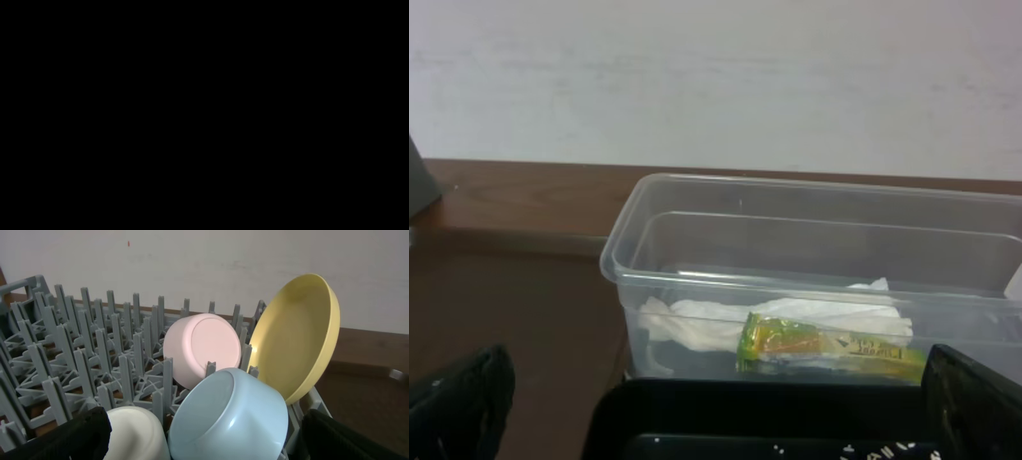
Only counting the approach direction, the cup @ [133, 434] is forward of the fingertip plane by 3 cm.
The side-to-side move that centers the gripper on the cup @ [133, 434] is 5 cm to the left.
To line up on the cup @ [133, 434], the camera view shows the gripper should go down.
